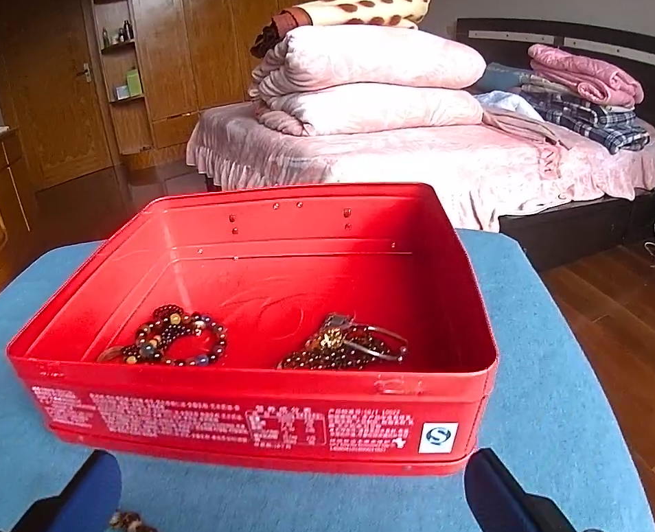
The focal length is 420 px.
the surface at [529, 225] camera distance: 118.0cm
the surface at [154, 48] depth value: 280.4cm
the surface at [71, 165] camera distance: 329.5cm
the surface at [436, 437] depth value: 16.7cm
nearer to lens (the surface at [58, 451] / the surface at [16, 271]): the surface at [58, 451]
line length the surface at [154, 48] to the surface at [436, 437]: 348.0cm
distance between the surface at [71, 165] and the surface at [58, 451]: 392.1cm
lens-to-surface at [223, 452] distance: 18.5cm
